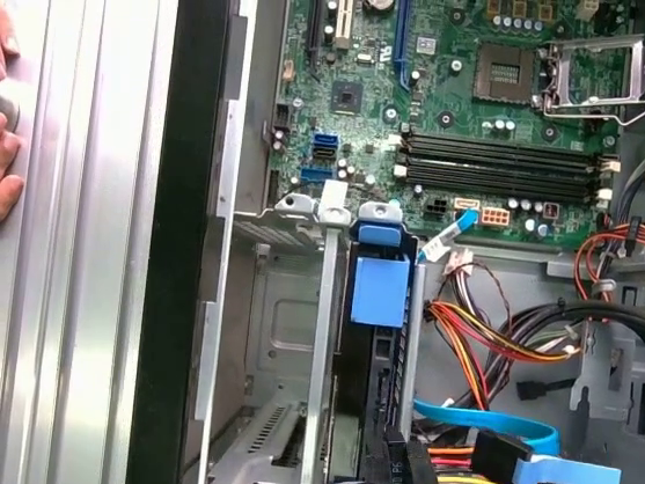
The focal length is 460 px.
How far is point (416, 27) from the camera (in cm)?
32.2
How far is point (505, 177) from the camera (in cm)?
31.6
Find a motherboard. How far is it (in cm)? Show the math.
Pixel: (410, 101)
Edges: (278, 98), (617, 126)
Apparent size = √((617 − 278)² + (126 − 98)²) = 340 px
True size ≈ 24.0 cm
Depth = focal length × true size ÷ apparent size = 460 × 24.0 ÷ 340 = 32.5 cm
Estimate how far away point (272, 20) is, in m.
0.296
